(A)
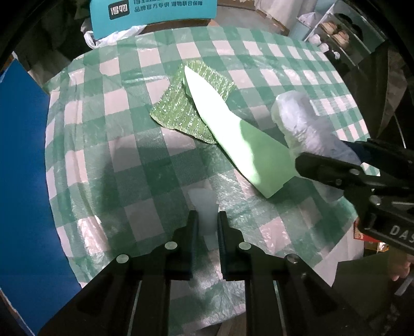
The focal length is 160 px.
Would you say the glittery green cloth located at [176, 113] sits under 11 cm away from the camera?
nope

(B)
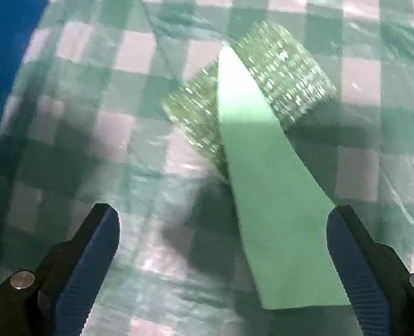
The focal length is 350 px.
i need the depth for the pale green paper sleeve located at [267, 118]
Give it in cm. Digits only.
21.5

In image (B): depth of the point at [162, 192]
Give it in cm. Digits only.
23.9

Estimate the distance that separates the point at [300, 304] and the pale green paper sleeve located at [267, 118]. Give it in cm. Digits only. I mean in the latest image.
12.1

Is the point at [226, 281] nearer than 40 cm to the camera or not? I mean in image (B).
yep

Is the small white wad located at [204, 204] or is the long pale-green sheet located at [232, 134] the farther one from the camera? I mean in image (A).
long pale-green sheet

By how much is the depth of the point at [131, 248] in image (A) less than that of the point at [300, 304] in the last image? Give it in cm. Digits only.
8.0

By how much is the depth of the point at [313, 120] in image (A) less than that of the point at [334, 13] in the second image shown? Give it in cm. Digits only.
14.5

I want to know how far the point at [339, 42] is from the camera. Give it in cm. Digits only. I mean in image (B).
23.6

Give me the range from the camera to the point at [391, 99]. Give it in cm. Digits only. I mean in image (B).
22.4

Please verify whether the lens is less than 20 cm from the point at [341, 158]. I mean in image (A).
yep

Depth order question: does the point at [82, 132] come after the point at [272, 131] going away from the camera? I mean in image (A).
nope

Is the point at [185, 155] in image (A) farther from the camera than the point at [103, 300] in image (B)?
nope

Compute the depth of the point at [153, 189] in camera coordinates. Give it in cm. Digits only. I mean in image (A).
14.5

